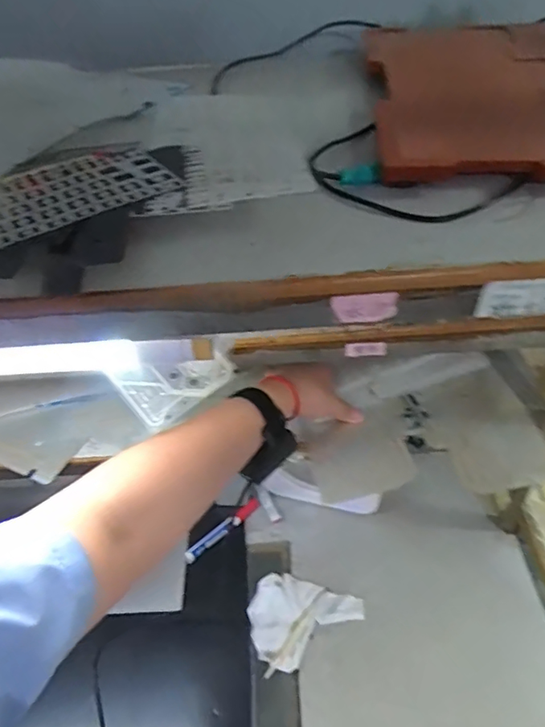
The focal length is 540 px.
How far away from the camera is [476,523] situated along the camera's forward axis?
2.658ft

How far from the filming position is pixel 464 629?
0.715 metres

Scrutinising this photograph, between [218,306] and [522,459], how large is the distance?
46.7 cm

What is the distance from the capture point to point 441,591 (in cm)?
75.2

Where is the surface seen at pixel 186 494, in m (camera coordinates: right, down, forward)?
(-0.075, 0.115, 0.472)

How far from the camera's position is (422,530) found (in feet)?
2.681

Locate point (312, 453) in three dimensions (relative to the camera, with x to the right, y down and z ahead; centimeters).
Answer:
(4.8, 10.9, 65.0)

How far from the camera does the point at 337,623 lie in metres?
0.734

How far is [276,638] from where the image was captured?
70.3 cm

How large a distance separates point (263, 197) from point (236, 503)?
649 millimetres

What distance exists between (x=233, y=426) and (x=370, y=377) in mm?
227

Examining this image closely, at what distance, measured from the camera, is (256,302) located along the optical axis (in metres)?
0.293

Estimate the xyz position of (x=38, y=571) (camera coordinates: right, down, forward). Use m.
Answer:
(-0.141, 0.125, 0.324)

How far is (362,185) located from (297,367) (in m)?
0.263

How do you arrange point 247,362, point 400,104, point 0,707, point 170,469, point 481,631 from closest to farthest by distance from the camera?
point 0,707
point 400,104
point 170,469
point 247,362
point 481,631

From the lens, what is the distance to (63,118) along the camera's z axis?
46.8cm

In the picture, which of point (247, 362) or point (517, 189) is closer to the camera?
point (517, 189)

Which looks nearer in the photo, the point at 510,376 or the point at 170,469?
the point at 170,469

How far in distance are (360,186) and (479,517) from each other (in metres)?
0.635

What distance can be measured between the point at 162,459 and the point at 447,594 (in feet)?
1.651

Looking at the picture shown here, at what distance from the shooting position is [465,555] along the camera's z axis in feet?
2.543

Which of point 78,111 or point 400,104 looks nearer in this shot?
point 400,104

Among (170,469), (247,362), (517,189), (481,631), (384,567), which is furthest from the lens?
(384,567)
